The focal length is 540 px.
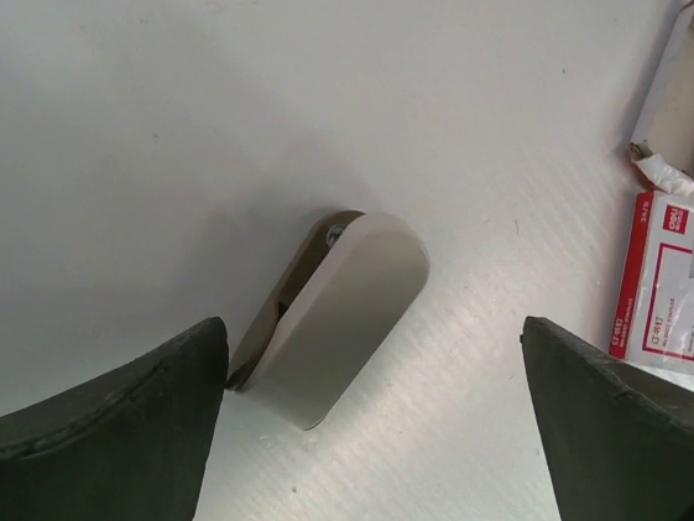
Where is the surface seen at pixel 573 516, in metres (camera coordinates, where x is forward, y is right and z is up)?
(0.108, 0.048, -0.054)

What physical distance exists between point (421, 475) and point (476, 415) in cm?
2.9

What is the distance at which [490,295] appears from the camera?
7.53 inches

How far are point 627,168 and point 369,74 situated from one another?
115 mm

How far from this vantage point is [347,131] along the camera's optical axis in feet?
0.574

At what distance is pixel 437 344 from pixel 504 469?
56mm

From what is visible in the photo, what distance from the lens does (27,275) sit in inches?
5.84

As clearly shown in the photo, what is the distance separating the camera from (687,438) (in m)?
0.067

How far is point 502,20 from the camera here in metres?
0.192

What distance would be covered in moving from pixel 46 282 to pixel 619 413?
0.471 ft

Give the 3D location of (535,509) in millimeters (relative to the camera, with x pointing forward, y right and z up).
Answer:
(198, 72, -95)

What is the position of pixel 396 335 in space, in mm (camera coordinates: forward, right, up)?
(180, 17, -26)

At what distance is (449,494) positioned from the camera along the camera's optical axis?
0.187 meters

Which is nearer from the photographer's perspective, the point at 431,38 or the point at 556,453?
the point at 556,453

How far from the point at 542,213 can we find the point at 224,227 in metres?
0.116

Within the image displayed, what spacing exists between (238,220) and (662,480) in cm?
12.8

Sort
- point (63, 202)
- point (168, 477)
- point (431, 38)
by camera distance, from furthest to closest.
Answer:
point (431, 38) → point (63, 202) → point (168, 477)

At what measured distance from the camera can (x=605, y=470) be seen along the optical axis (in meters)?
0.092

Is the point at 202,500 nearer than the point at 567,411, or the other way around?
the point at 567,411

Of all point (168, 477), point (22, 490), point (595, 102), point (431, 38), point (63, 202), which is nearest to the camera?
point (22, 490)

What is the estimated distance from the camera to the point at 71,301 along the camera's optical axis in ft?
0.497

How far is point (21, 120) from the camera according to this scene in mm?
148

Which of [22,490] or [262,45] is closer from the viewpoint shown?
[22,490]
